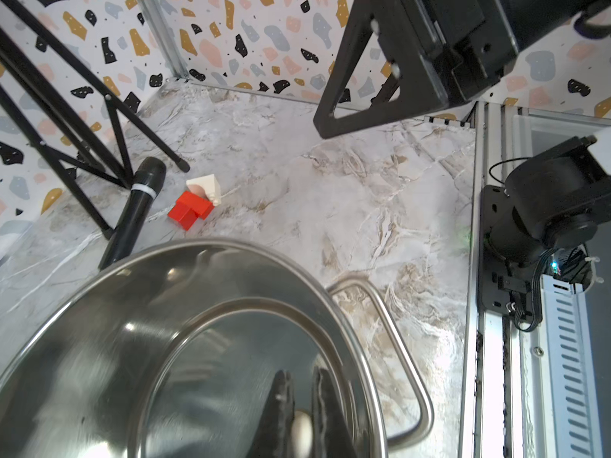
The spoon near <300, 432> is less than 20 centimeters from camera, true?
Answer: Yes
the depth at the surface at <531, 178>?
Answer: 27.5 centimeters
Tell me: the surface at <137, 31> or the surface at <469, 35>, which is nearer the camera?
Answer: The surface at <469, 35>
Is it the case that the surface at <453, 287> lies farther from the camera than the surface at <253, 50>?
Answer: No
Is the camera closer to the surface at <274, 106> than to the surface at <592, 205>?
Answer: No
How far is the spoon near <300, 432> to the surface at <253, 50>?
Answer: 69.7 centimeters
